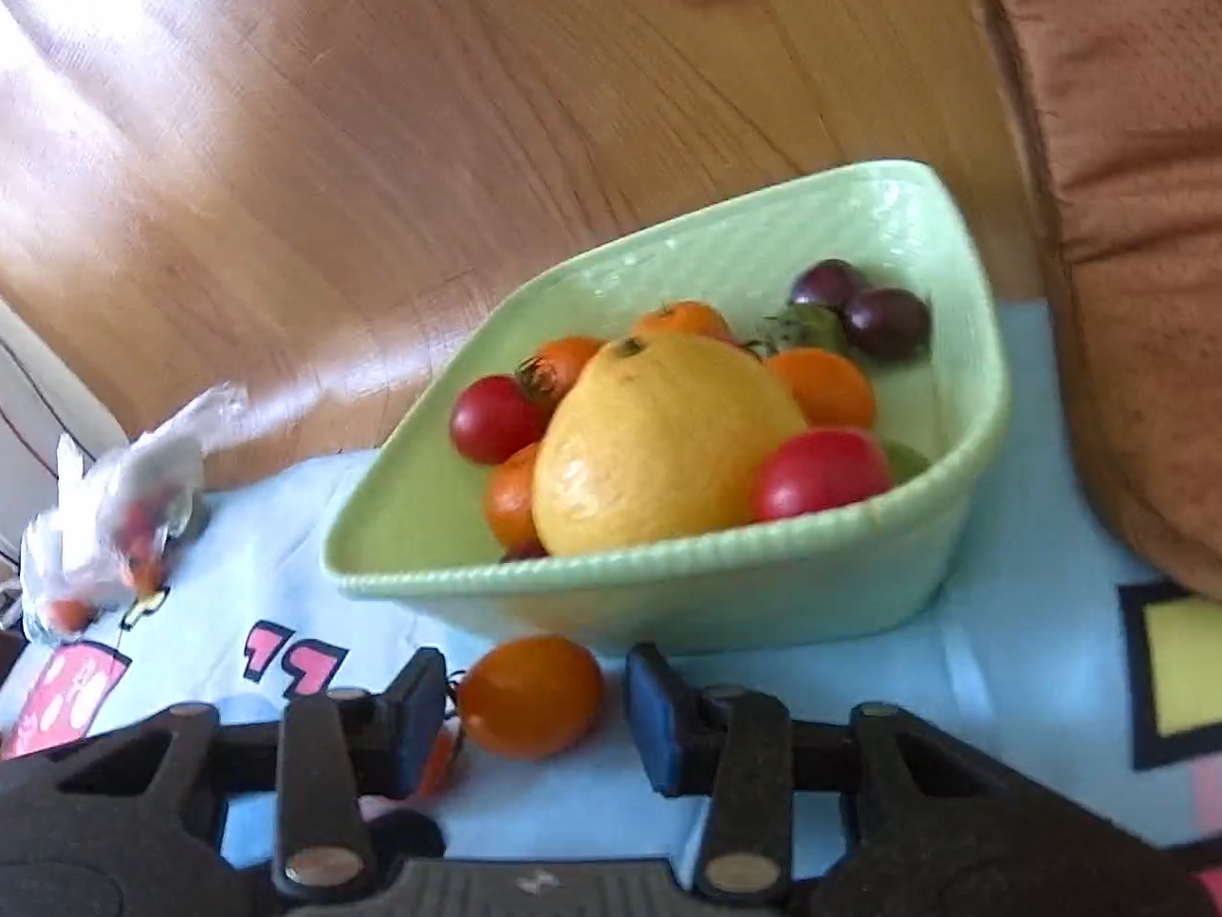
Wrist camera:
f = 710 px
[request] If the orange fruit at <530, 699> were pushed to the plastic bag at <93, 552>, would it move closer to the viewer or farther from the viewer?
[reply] farther
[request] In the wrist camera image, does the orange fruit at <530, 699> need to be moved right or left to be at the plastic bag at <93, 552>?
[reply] left
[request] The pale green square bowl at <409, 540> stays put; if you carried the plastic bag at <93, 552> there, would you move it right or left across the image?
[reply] right
